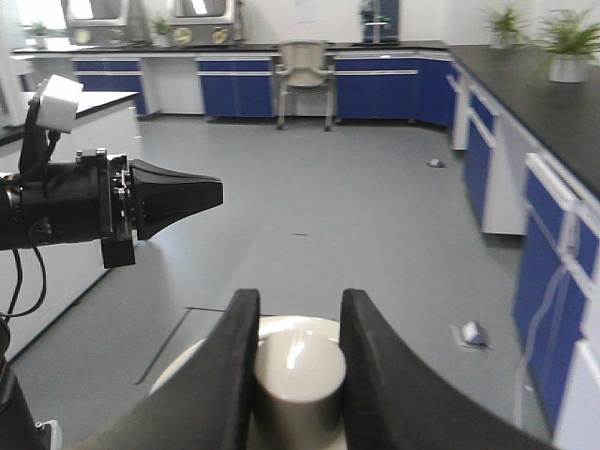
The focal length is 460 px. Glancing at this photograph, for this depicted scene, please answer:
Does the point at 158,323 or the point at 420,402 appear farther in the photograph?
the point at 158,323

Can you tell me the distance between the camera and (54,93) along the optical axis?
31.4 centimetres

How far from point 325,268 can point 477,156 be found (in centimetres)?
105.5

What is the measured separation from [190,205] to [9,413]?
0.466 m

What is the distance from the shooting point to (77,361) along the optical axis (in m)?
1.647

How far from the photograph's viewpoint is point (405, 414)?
68 millimetres

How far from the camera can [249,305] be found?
0.108 meters

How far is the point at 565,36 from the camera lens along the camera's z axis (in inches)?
83.67

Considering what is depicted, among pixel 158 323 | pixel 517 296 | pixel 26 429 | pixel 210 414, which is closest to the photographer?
pixel 210 414

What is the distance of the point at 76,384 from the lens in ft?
5.059

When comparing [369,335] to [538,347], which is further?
[538,347]

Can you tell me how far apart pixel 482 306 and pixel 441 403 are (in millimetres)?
1979

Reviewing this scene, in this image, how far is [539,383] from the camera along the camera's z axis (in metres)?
1.382

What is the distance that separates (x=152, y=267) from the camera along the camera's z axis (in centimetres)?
224.1

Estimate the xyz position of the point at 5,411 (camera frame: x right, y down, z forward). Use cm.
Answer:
(-37.0, 25.4, 58.7)

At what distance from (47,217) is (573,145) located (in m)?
1.329

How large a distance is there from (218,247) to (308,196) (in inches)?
33.51

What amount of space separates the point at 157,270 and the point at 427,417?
2.268m

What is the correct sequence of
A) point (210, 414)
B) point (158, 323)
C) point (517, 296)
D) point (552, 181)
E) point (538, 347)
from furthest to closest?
1. point (158, 323)
2. point (517, 296)
3. point (538, 347)
4. point (552, 181)
5. point (210, 414)

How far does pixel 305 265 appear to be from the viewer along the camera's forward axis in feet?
7.294

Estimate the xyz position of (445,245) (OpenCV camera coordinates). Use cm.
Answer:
(74.7, 18.0, 236.7)

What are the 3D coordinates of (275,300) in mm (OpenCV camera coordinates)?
(-101, 384, 1958)

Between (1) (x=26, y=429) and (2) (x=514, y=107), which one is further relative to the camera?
(2) (x=514, y=107)
